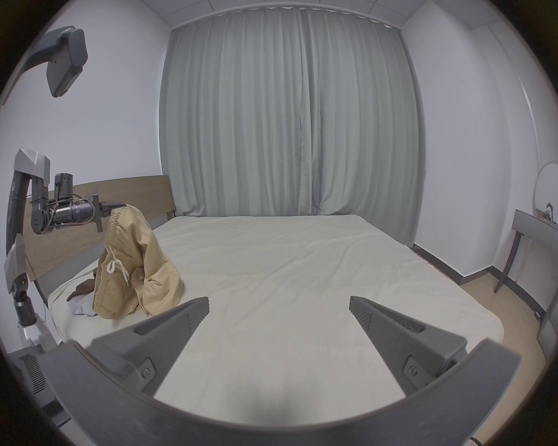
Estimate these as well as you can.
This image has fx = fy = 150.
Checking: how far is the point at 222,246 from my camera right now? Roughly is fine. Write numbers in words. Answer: eighty-four centimetres
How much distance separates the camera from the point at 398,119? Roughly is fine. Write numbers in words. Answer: one hundred seven centimetres
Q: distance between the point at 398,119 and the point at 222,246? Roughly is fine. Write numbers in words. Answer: one hundred ninety-four centimetres
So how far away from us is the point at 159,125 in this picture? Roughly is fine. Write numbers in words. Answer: one hundred seventeen centimetres
